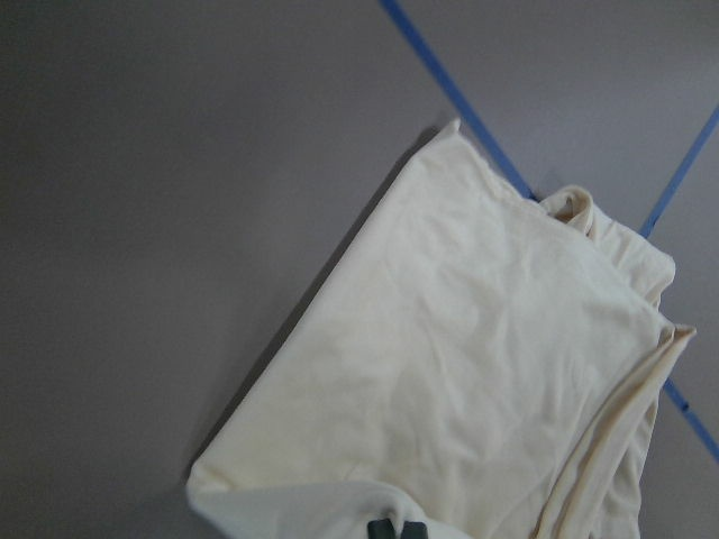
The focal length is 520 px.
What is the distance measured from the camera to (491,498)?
329 mm

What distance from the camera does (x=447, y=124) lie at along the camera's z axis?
0.321m

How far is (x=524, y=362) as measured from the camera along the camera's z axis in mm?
343

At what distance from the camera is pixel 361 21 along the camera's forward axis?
295 millimetres

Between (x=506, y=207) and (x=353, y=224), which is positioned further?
(x=506, y=207)

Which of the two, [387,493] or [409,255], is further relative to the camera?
[409,255]

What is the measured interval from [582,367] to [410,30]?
0.820 feet

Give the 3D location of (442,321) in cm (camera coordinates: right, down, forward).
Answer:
(5.0, 3.0, 31.9)

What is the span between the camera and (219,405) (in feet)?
0.866

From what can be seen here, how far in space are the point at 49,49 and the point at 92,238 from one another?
0.085 metres

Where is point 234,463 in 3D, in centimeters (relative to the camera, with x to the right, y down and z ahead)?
(-6.3, 9.6, 26.3)

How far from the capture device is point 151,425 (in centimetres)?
25.0

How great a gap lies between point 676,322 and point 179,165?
0.384m

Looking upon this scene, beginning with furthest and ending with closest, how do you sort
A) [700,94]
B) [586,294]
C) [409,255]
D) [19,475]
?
[700,94] > [586,294] > [409,255] > [19,475]

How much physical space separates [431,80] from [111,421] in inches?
10.04

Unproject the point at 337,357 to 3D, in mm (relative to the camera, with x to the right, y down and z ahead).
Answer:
(-12, 47, 287)

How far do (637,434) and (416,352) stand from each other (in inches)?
7.99

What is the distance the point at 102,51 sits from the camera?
9.44 inches

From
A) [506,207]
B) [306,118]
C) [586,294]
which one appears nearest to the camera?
[306,118]

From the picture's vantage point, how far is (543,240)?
0.349 metres

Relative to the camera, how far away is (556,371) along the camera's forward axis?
35.4 cm

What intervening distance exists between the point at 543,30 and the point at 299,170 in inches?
8.02

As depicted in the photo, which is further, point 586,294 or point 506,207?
point 586,294
